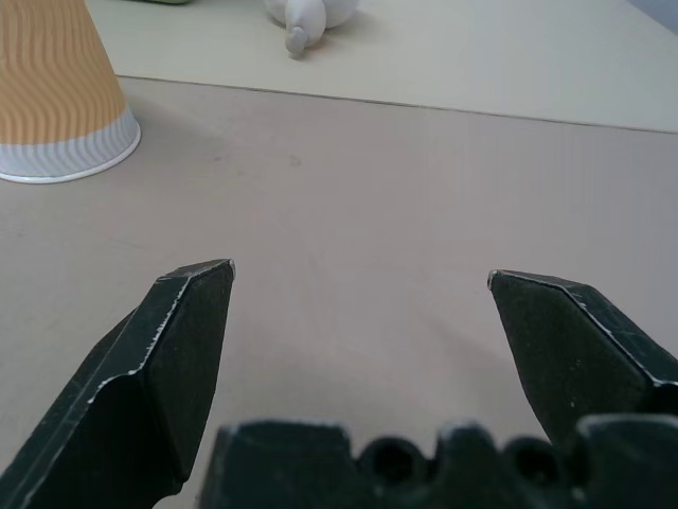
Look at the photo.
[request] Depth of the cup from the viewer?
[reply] 7.1 inches
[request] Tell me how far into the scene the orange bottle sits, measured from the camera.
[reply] not in the image
